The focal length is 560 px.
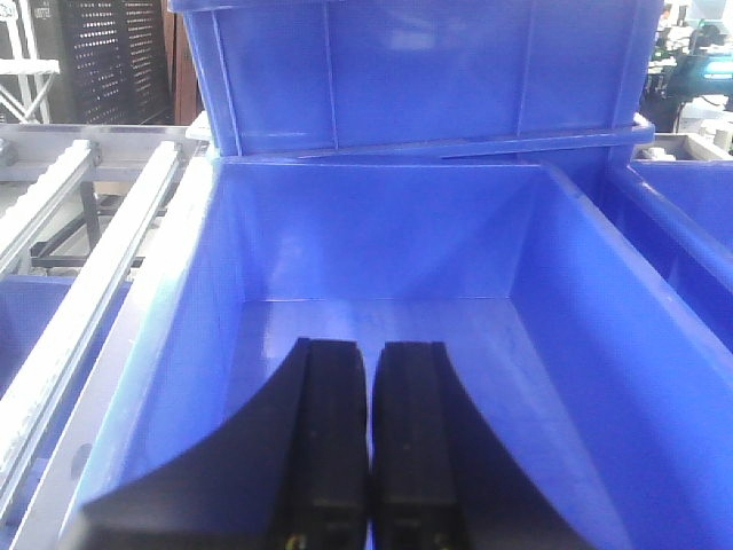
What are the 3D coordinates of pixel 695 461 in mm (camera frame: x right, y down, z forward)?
(208, 130, 352)

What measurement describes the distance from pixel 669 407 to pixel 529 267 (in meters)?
0.245

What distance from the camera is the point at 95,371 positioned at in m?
0.396

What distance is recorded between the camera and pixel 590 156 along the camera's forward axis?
0.601 m

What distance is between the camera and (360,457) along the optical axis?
84mm

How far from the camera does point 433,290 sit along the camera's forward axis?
64.2 cm

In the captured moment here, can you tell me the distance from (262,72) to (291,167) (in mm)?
93

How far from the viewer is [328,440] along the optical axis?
8.6 centimetres

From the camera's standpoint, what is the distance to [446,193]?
23.04 inches

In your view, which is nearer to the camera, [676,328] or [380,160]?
[676,328]

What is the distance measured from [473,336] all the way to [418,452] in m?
0.535

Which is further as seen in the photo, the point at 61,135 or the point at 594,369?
the point at 61,135

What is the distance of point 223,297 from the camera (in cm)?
51.8

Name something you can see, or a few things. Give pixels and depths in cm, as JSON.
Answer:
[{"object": "blue bin", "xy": [207, 298], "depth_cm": 45.0}]

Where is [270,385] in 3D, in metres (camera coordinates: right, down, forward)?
(-0.015, 0.024, 0.101)

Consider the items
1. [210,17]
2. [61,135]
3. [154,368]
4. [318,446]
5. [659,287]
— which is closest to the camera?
[318,446]

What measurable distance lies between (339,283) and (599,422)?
0.950 ft

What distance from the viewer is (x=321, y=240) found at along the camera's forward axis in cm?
59.9
